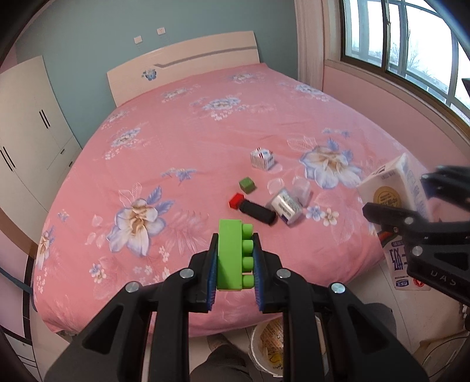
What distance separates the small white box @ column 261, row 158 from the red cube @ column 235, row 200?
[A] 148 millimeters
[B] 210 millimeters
[A] 148 millimeters
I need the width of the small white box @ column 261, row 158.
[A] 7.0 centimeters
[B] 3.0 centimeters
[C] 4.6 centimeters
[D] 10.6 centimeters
[A] 7.0 centimeters
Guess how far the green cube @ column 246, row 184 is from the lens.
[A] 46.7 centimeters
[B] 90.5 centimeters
[A] 46.7 centimeters
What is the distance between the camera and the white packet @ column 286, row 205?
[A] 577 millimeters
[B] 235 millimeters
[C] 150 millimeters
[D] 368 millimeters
[D] 368 millimeters
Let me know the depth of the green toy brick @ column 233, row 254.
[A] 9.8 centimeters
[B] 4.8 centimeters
[A] 9.8 centimeters
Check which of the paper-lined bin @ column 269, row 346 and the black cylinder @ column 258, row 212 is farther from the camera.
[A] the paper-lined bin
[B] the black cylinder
[A] the paper-lined bin
